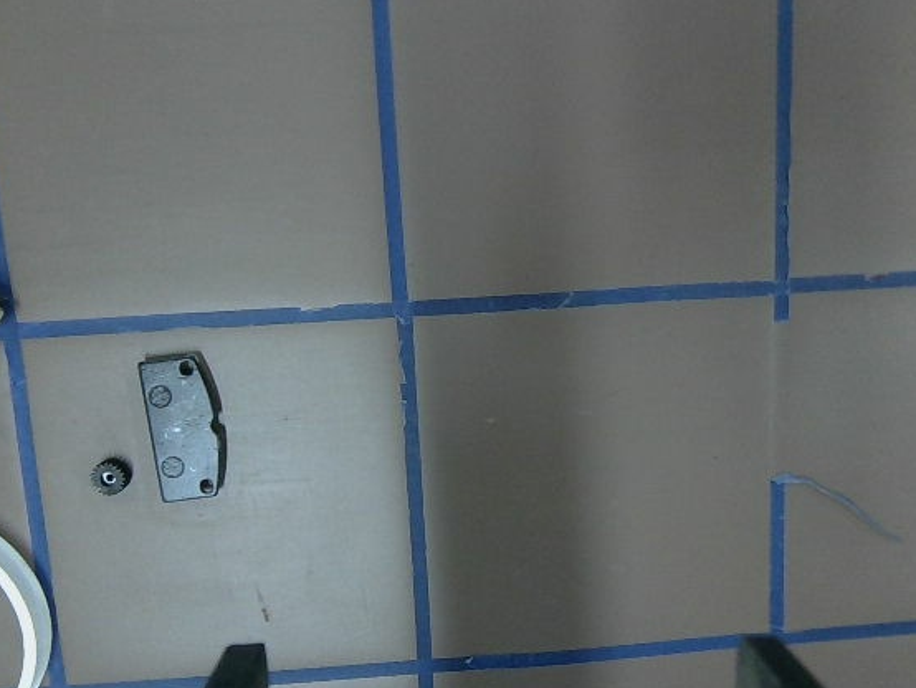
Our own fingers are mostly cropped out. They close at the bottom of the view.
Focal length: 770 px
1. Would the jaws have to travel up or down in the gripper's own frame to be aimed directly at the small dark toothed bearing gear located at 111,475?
Down.
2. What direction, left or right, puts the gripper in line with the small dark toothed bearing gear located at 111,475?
Left.
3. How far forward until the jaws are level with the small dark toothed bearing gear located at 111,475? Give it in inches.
Around 12.3 inches.
